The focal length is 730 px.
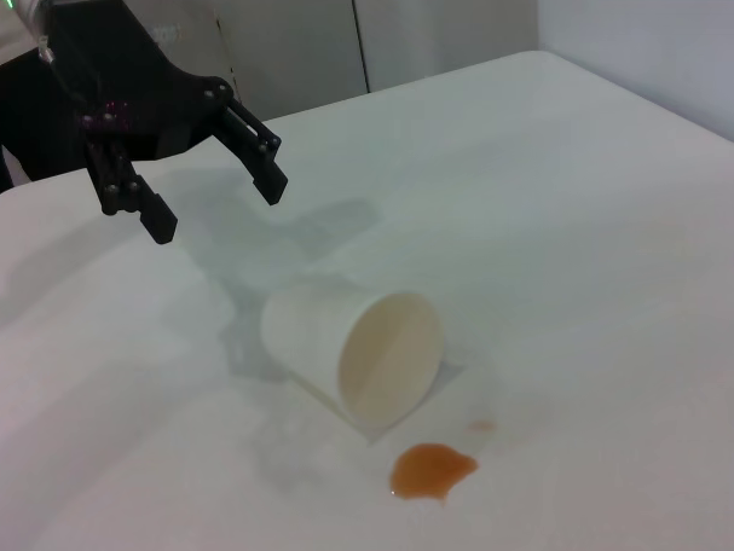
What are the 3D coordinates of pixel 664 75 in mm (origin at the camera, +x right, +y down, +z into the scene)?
(279, -188, 690)

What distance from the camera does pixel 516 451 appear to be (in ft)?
1.231

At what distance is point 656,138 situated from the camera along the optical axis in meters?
0.641

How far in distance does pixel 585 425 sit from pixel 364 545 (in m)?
0.131

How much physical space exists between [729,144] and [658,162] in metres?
0.065

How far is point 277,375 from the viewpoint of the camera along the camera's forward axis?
0.449 meters

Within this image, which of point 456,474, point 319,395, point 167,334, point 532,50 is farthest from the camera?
point 532,50

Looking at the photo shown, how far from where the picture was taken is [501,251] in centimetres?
52.8

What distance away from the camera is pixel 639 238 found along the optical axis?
517 millimetres

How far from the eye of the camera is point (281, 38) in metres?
1.947

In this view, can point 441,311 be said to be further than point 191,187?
No

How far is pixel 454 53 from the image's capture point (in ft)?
4.666

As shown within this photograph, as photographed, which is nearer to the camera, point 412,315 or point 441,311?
point 412,315

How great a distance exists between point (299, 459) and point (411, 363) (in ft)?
0.273

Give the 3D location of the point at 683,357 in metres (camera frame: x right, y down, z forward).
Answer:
(0.179, 0.046, 0.416)

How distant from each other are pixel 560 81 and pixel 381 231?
12.92 inches

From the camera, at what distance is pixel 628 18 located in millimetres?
715

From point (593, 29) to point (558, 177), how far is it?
0.254 meters

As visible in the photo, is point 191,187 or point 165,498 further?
point 191,187

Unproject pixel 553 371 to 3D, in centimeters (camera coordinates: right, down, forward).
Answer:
(10.7, 5.5, 41.9)

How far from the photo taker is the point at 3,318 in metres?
0.544

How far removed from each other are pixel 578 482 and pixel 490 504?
0.044 m

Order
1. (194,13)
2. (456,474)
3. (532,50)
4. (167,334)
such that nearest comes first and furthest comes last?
(456,474) → (167,334) → (532,50) → (194,13)
